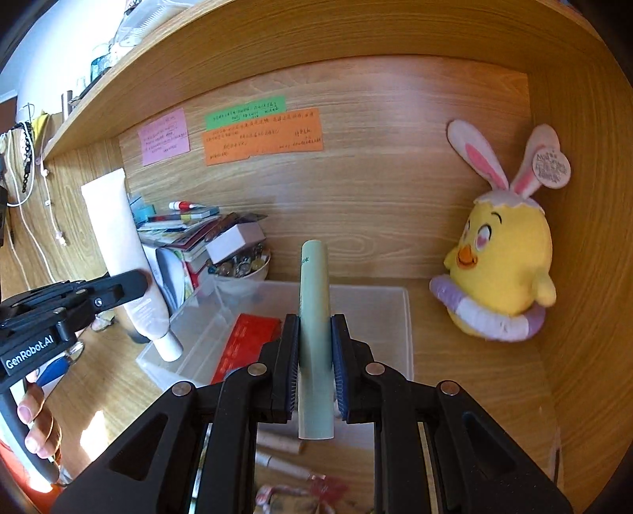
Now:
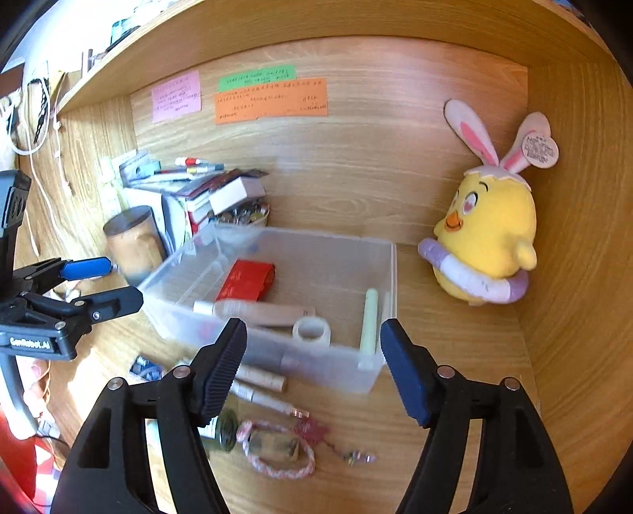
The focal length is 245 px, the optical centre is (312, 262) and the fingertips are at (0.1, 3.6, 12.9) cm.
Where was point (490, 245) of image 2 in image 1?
[507, 282]
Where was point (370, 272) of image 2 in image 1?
[382, 322]
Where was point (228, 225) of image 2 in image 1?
[228, 279]
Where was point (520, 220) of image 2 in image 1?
[536, 250]
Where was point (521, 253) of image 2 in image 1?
[541, 292]
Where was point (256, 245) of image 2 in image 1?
[259, 295]
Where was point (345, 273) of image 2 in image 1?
[356, 324]
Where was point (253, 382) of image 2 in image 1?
[269, 446]
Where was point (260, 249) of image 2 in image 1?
[264, 299]
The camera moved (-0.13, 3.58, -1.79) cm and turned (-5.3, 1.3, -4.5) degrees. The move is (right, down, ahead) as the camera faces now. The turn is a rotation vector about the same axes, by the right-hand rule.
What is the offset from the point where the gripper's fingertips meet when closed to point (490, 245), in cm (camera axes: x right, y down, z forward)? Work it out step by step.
Match in image 1: (507, 282)
Lens distortion: too large to triangulate
Estimated depth ≈ 21.1 cm
Right of the camera ≈ 19.1 cm
Down from the camera ≈ -1.9 cm
Offset = (right, down, depth) - fingertips = (19.1, -1.9, 21.1) - (0.1, 3.6, 12.9) = (19.0, -5.5, 8.2) cm
Would closing now pinch that exact spot? no
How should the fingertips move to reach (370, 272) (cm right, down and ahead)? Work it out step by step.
Match in image 1: (382, 322)
Lens distortion: too large to triangulate
Estimated depth ≈ 30.6 cm
Right of the camera ≈ 7.4 cm
Down from the camera ≈ 1.2 cm
Offset = (right, down, depth) - fingertips = (7.4, 1.2, 30.6) - (0.1, 3.6, 12.9) = (7.3, -2.4, 17.7) cm
Would closing now pinch that exact spot? no
